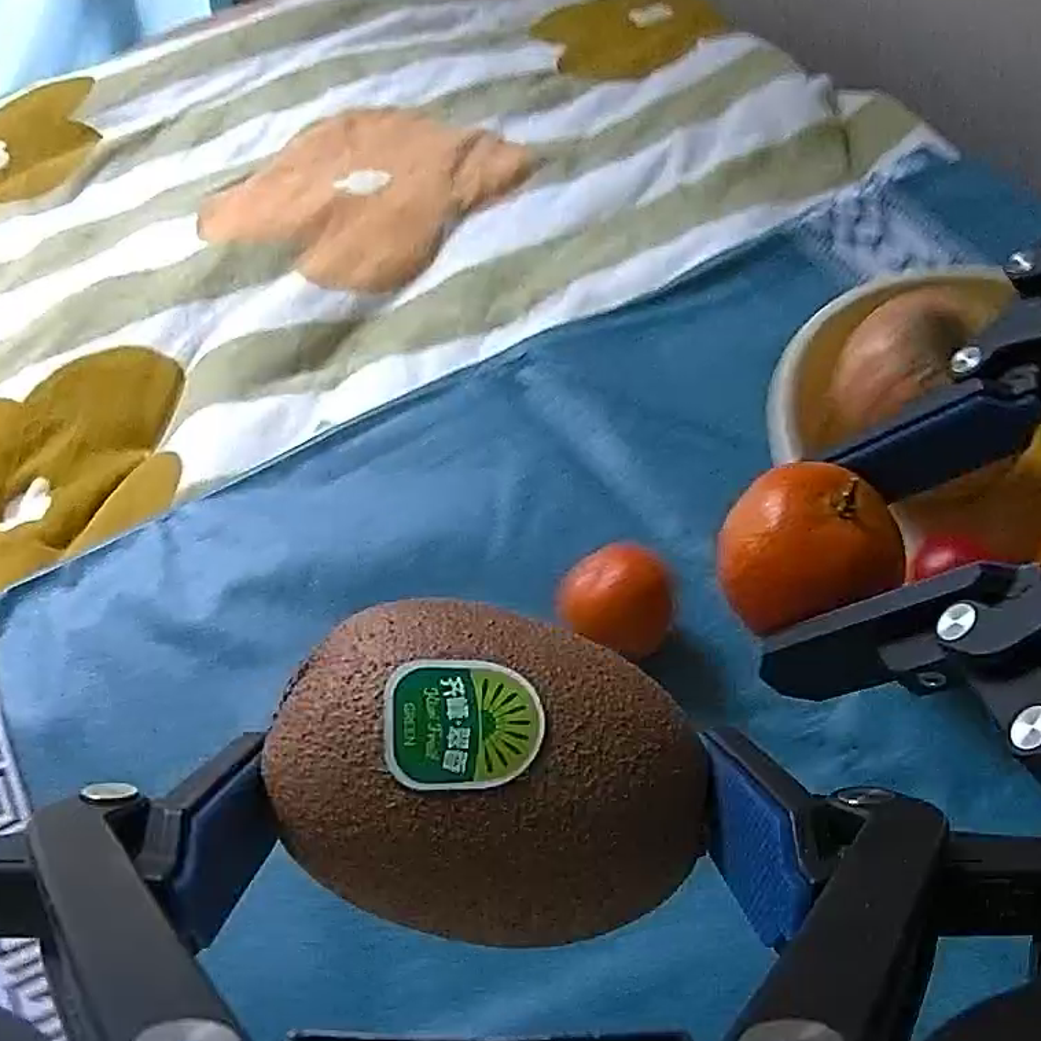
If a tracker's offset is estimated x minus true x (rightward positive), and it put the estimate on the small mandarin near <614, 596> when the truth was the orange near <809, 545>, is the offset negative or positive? negative
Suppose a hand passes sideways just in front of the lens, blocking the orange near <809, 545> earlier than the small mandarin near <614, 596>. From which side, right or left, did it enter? right
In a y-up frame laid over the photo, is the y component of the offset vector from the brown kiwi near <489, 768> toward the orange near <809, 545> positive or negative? positive
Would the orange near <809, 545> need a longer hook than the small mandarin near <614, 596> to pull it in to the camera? no
